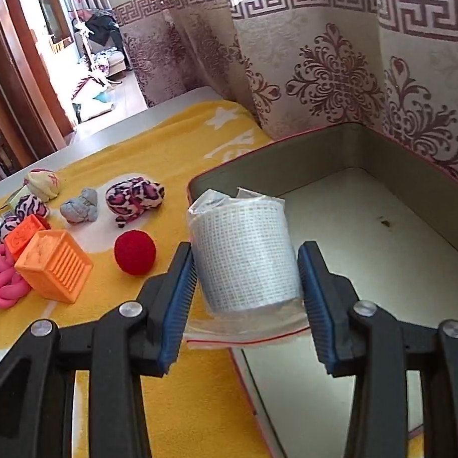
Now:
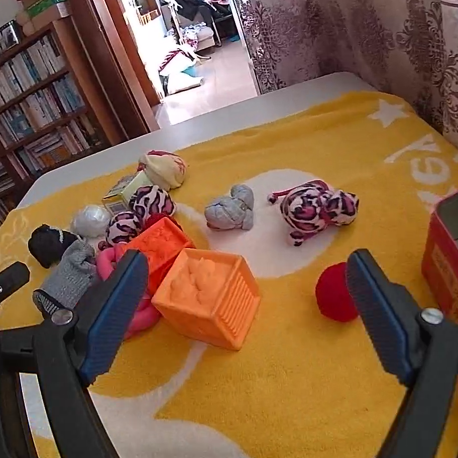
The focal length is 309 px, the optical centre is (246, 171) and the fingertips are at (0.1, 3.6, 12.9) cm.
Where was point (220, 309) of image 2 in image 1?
[49, 265]
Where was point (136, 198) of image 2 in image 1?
[18, 205]
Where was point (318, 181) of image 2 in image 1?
[139, 177]
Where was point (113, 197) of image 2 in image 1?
[5, 207]
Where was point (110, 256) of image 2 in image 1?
[1, 250]
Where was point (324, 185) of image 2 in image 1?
[140, 179]
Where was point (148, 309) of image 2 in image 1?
[21, 280]
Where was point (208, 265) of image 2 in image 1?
[48, 239]
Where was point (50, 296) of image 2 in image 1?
out of view
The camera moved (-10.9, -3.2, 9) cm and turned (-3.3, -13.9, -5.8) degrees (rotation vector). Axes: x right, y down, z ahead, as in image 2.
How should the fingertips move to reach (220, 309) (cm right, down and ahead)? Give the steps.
In image 1: (49, 265)
Lens distortion: too large to triangulate
Estimated depth ≈ 18.3 cm
Right of the camera ≈ -1.7 cm
Down from the camera ≈ 8.8 cm
From the fingertips = (right, down, depth) - fingertips = (-1.7, 8.8, 18.3) - (0.1, 3.6, 12.9) = (-1.8, 5.2, 5.4) cm
Between the fingers? no
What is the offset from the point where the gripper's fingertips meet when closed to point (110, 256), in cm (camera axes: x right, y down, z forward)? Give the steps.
In image 1: (1, 250)
Lens distortion: too large to triangulate
Estimated depth ≈ 28.0 cm
Right of the camera ≈ -13.6 cm
Down from the camera ≈ 8.5 cm
From the fingertips = (right, down, depth) - fingertips = (-13.6, 8.5, 28.0) - (0.1, 3.6, 12.9) = (-13.7, 4.9, 15.1) cm
Between the fingers? no
